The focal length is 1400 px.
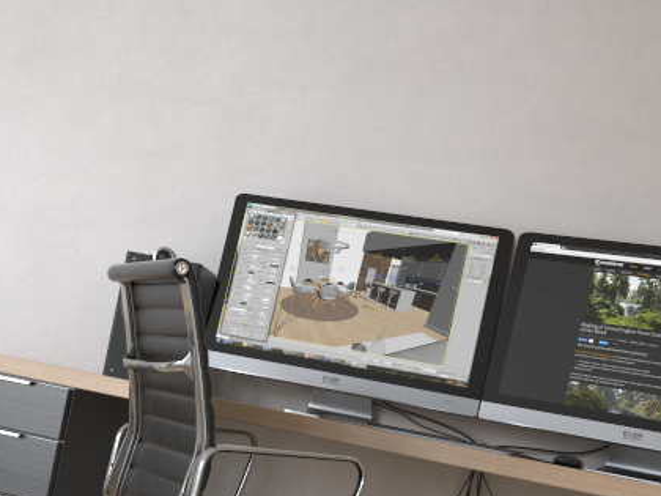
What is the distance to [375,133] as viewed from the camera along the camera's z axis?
3.71m

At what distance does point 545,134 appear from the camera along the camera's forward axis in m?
3.56

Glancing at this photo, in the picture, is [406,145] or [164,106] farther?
[164,106]

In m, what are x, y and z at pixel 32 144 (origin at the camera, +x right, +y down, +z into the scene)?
(-0.88, -0.31, 4.07)

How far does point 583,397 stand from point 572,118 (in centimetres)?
71

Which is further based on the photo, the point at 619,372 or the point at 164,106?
the point at 164,106

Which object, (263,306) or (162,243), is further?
(162,243)

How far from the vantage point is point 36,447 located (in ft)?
10.5

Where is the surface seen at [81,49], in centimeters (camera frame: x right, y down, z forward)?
(-73, -58, 407)

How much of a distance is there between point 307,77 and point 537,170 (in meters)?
0.68

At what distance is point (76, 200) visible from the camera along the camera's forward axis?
3978mm

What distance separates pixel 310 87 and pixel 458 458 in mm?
1300

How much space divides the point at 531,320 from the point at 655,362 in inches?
11.8

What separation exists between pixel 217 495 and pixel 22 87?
1365 millimetres

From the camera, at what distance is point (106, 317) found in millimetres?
3879

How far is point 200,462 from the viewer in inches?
101

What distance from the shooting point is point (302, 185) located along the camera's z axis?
375 centimetres

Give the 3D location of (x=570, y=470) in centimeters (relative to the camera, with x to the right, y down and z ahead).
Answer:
(47, 44, 280)

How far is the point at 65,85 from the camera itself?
4063 millimetres

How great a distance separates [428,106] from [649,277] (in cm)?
75

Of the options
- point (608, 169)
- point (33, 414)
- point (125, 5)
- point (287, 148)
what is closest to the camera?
point (33, 414)

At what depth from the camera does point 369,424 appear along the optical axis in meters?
3.11

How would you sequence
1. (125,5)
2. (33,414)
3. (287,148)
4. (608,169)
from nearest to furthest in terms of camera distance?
1. (33,414)
2. (608,169)
3. (287,148)
4. (125,5)
